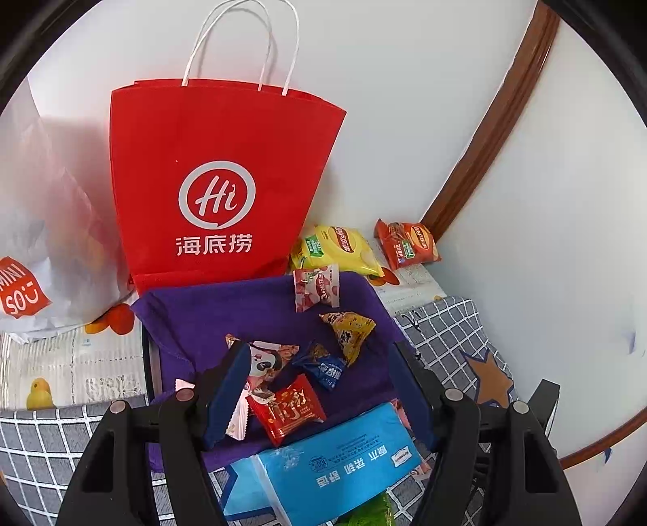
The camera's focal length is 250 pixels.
Give the 3D distance separating point <149, 222> and point <183, 222>. I need it in centimeters. Round it.
Answer: ~4 cm
Give the 3D distance separating point <161, 208> and point <460, 186>. I need it in centimeters. Round it.
Answer: ~65 cm
Give the 3D distance separating point <379, 250> and point <179, 304>. I need it in centimeters. Round it.
Answer: ~44 cm
Point <379, 250> is further than point <179, 304> by how much? I need it in centimeters. Round it.
Answer: ~28 cm
